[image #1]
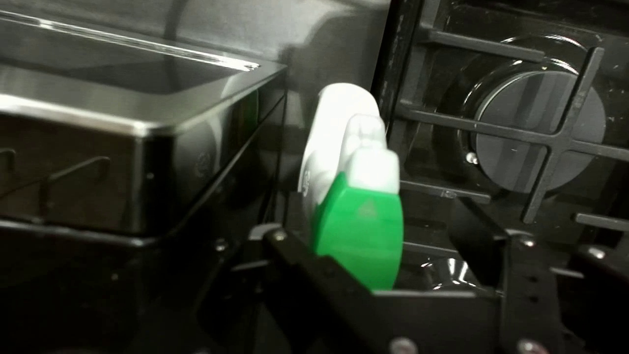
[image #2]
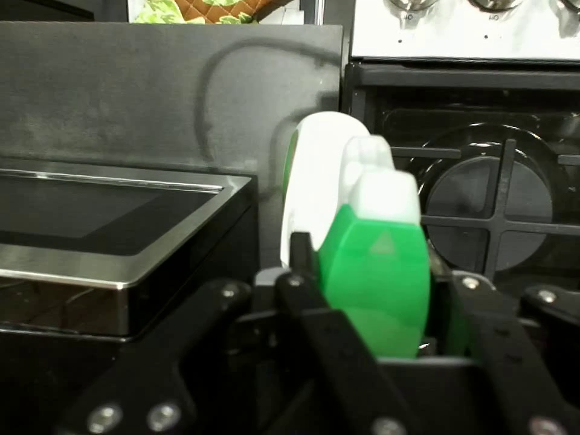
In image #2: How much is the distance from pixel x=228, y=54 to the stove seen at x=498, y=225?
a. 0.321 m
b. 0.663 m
a

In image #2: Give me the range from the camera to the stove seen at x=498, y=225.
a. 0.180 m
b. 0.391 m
b

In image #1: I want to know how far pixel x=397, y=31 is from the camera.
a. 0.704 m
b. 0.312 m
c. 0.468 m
b

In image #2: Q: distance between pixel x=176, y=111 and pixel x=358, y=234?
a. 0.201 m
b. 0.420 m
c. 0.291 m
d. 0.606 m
b

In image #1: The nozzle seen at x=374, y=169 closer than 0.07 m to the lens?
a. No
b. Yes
a

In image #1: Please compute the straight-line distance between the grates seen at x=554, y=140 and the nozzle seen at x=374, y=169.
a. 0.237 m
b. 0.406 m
a

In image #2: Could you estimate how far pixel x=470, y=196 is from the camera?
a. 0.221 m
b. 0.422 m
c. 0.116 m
b

